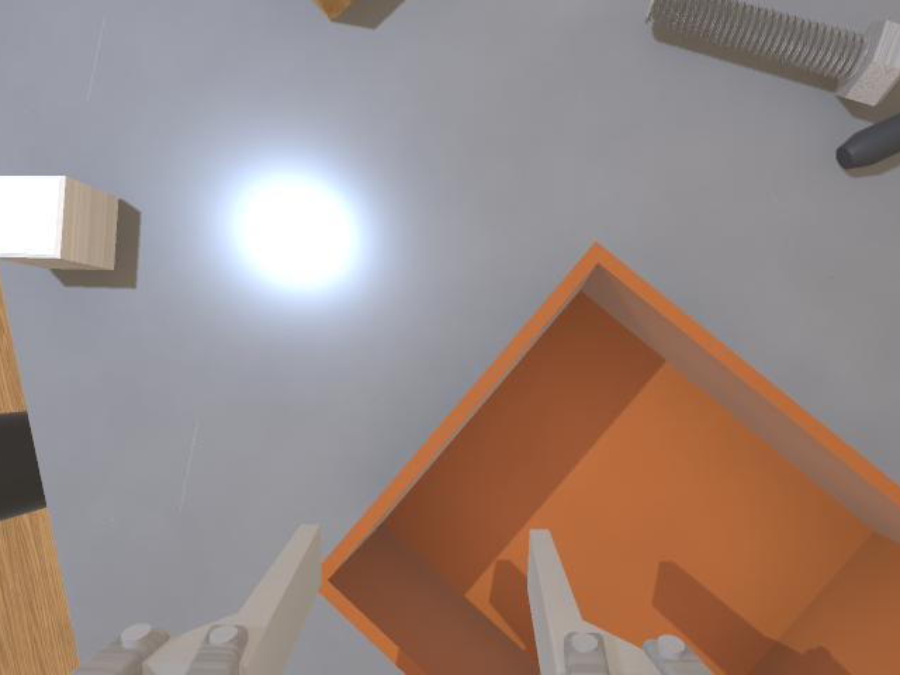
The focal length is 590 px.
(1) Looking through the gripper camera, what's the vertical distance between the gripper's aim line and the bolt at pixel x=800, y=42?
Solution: 14.6 cm up
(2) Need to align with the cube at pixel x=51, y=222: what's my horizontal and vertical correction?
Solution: 14.3 cm to the left and 8.5 cm up
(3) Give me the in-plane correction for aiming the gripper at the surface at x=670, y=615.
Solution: 8.4 cm to the right and 5.7 cm down
